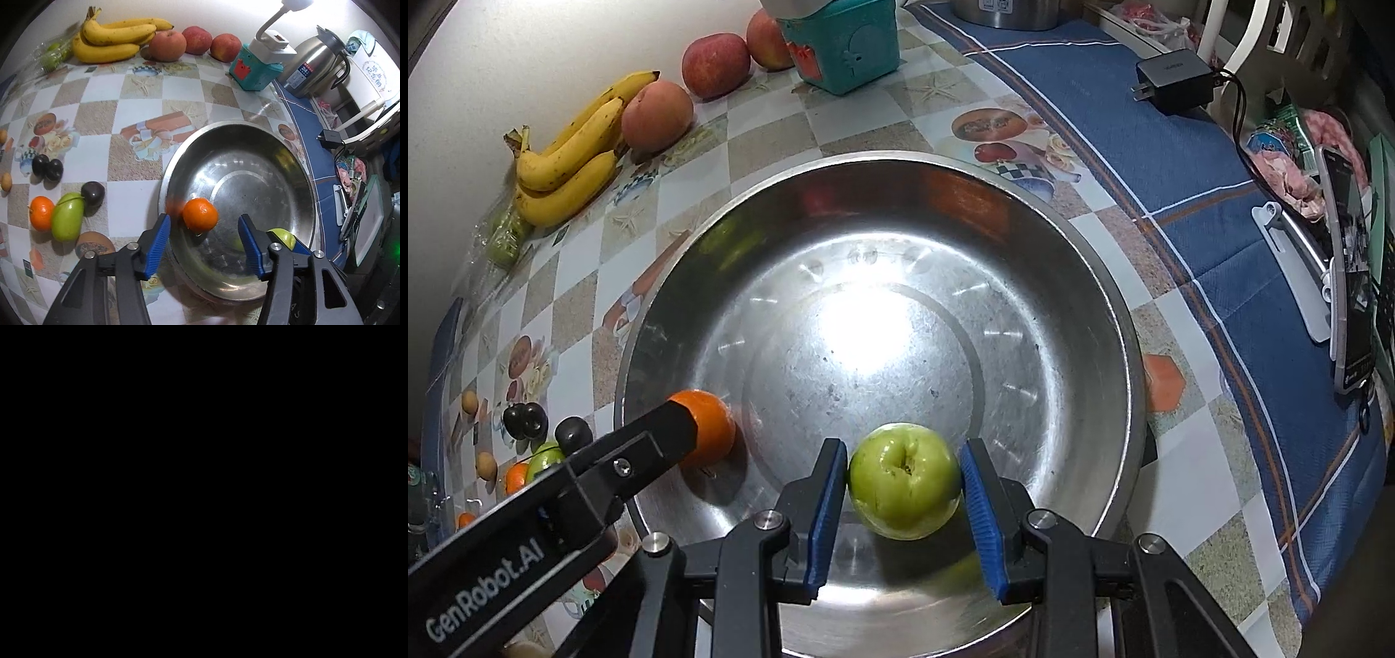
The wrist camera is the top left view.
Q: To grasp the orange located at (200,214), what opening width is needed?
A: 0.038 metres
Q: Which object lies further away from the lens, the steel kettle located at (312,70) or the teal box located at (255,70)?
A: the steel kettle
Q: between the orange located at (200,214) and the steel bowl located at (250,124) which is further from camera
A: the steel bowl
